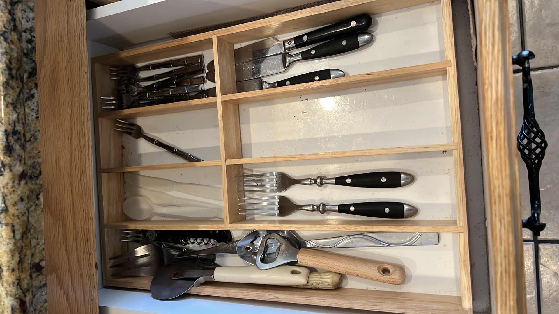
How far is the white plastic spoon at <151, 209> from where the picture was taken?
Approx. 0.614 meters.
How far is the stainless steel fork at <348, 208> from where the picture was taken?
Approx. 0.513 meters.
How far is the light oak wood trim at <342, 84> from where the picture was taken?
Approx. 0.495 meters.
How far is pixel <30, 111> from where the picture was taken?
Approx. 0.446 meters.
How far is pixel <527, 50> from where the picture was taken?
Approx. 0.359 meters.
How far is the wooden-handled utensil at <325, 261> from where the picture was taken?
Approx. 0.509 meters.
